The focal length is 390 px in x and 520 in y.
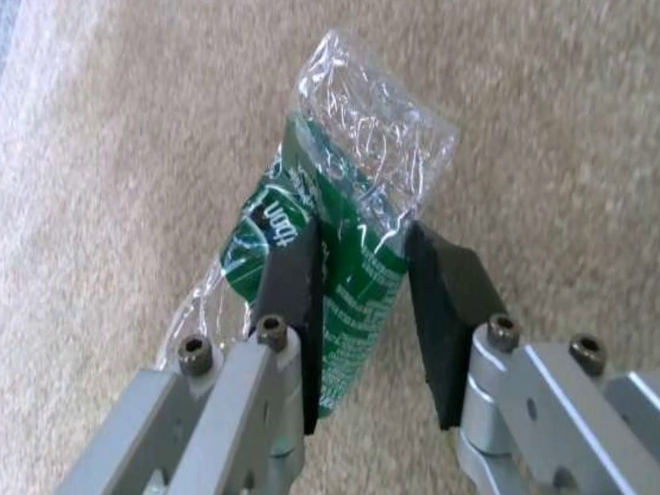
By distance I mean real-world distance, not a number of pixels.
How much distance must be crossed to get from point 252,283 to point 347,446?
0.077 m

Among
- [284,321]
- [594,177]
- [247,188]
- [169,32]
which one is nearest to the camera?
[284,321]

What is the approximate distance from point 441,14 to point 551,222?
8.6 centimetres

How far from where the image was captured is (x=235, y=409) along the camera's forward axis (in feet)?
0.210

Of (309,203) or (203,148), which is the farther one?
(203,148)

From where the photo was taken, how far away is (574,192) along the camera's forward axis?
0.139 metres

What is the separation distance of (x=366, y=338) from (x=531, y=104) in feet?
0.313

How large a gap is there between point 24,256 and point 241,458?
17.19 inches

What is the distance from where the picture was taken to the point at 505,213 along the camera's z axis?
15.0cm

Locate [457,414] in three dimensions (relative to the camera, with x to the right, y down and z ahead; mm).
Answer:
(32, 32, 97)

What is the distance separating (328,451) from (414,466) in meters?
0.041

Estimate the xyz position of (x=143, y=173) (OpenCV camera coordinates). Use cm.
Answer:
(-14.3, -4.2, 29.4)

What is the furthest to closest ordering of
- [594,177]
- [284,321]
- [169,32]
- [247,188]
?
[169,32] > [247,188] > [594,177] > [284,321]

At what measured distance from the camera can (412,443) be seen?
0.516 ft

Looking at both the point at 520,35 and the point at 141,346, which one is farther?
the point at 141,346

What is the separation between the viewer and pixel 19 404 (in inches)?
13.52

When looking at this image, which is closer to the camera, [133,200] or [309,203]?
[309,203]

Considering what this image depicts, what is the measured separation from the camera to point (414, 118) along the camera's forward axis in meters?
0.133

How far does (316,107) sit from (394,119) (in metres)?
0.028

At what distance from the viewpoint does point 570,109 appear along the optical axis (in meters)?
0.143

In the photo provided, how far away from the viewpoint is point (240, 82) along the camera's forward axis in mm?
248

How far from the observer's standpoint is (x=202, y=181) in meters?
0.255

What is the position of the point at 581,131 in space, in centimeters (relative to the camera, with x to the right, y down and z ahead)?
(9.2, -3.2, 14.0)
